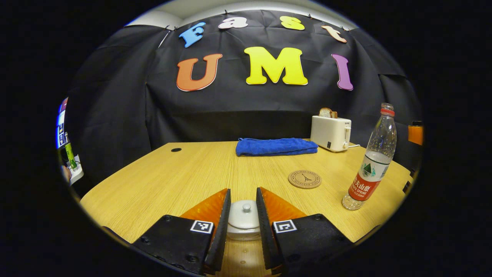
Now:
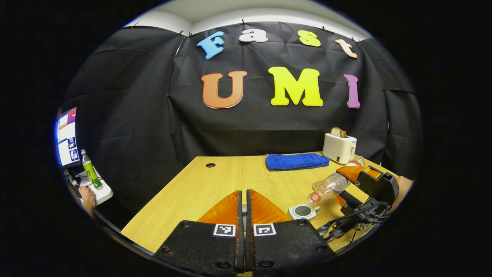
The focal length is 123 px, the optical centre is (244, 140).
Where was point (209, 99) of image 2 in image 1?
[182, 83]
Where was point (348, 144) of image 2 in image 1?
[341, 126]
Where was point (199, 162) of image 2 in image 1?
[166, 147]
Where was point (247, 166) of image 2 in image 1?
[214, 150]
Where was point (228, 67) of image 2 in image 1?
[205, 52]
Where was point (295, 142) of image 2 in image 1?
[275, 126]
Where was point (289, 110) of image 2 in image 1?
[267, 89]
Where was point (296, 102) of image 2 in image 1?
[275, 80]
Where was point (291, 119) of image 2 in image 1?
[269, 99]
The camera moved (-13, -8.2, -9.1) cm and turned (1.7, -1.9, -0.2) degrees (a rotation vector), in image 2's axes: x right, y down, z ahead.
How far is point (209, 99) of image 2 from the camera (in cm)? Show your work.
Match in image 1: (182, 83)
Lens distortion: too large to triangulate
Depth by eye ≈ 72.1 cm
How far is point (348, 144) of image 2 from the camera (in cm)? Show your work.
Match in image 1: (341, 126)
Lens distortion: too large to triangulate
Depth by eye ≈ 46.3 cm
